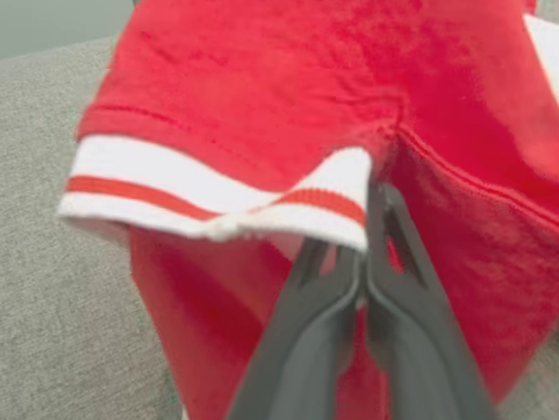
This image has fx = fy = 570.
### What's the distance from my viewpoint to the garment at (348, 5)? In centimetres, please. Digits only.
10.7

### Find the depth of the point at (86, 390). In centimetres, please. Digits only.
18.5

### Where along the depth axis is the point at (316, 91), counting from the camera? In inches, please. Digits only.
4.2

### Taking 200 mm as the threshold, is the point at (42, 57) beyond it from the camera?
yes

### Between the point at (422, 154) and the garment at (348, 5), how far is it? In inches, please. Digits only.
1.3

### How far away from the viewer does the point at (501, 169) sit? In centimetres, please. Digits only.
9.9

